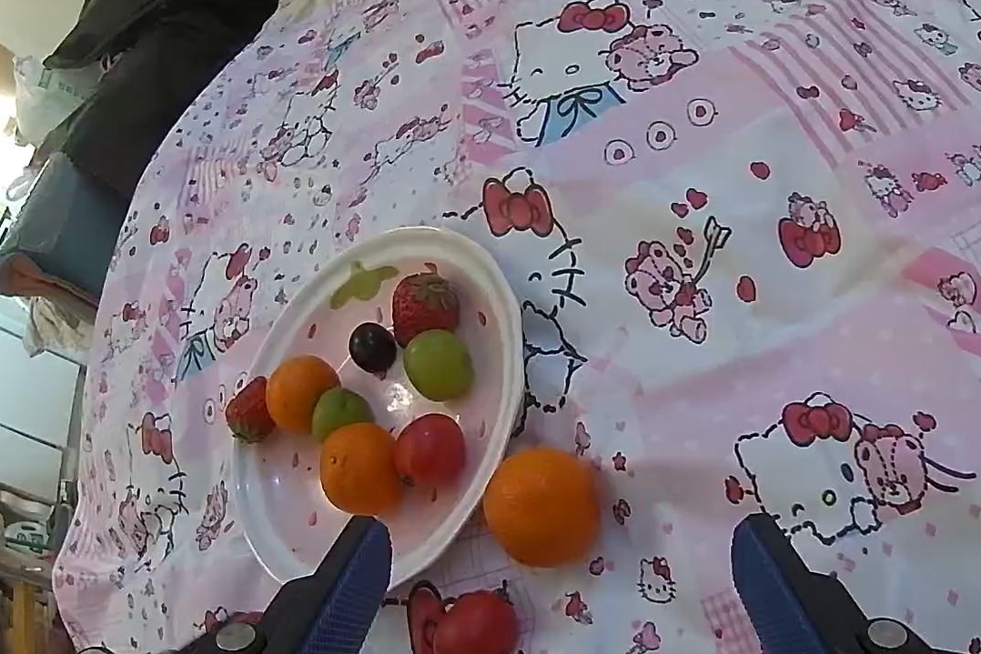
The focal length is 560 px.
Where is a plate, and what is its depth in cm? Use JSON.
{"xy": [288, 517], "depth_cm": 27.8}
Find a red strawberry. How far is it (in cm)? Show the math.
Pixel: (424, 303)
Opposite edges: (392, 315), (458, 294)
Size in the image = sqrt((458 - 392)^2 + (315 - 294)^2) = 69 px
Actual size: about 3.4 cm
Depth = focal length * actual size / size in the image = 560 * 3.4 / 69 = 27.6 cm
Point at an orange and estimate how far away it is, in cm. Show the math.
Pixel: (540, 504)
Opposite edges: (529, 448), (551, 566)
Size in the image = sqrt((551 - 529)^2 + (566 - 448)^2) = 120 px
Actual size: about 4.3 cm
Depth = focal length * actual size / size in the image = 560 * 4.3 / 120 = 20.1 cm
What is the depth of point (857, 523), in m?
0.15
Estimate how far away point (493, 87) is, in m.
0.33
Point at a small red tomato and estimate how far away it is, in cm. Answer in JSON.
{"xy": [474, 639], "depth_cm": 19.0}
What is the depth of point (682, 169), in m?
0.23
